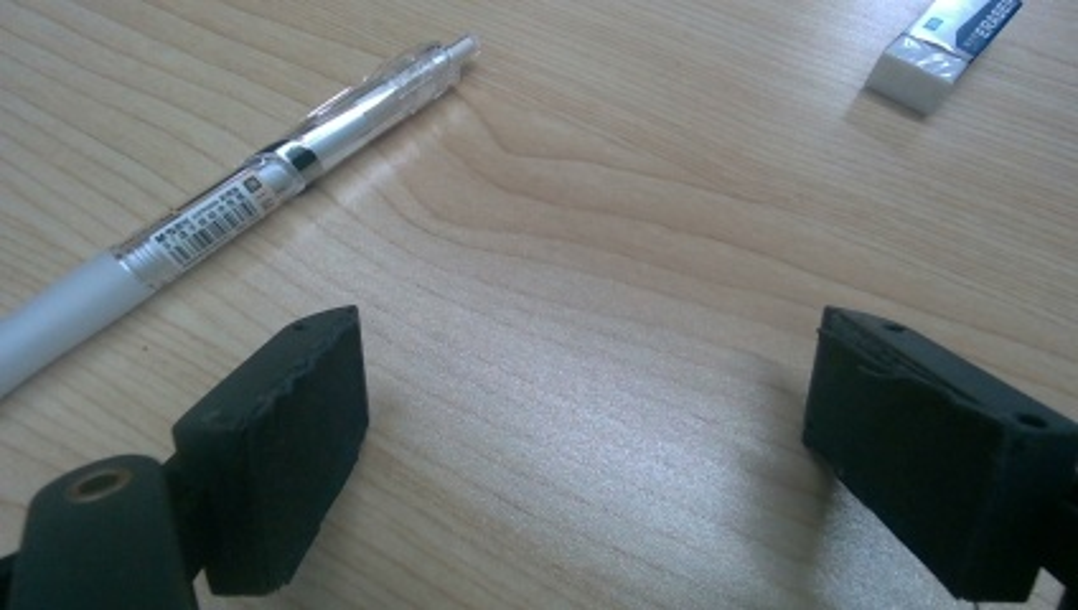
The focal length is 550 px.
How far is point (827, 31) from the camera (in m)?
0.154
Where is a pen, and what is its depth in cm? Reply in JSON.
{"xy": [125, 273], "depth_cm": 10.8}
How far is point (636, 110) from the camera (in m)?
0.140
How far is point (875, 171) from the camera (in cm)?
13.0
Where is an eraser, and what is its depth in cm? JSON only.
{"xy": [921, 64], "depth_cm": 13.2}
